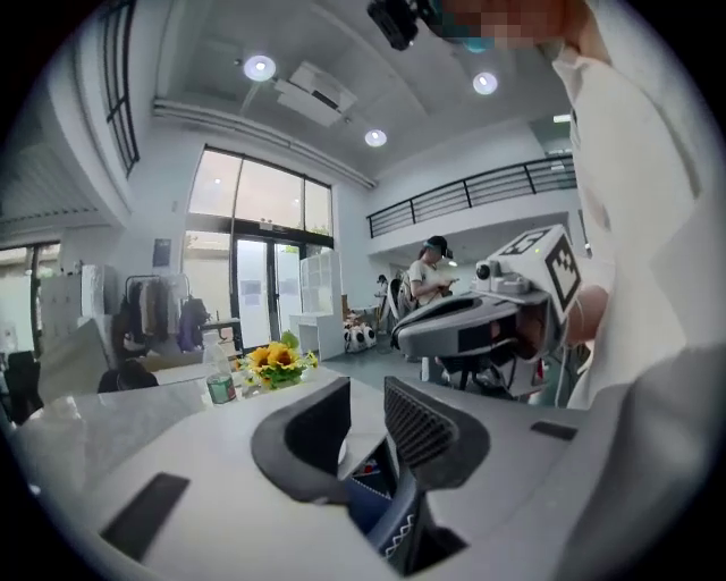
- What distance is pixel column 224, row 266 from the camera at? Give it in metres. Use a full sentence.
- The z-distance from the camera to pixel column 224, row 266 is 2.758 m.
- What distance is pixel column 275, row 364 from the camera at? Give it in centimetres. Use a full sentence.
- From the viewpoint of this photo, pixel column 275, row 364 is 37.8 cm away.
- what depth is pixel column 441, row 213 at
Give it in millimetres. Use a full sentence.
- In this image, the depth of pixel column 441, row 213 is roughly 4044 mm.
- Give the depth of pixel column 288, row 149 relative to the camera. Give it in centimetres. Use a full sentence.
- From where the picture was taken, pixel column 288, row 149 is about 328.8 cm away.
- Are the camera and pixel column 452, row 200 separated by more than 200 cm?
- Yes
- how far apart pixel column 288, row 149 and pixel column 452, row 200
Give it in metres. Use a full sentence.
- The distance separating pixel column 288, row 149 and pixel column 452, row 200 is roughly 4.299 m.
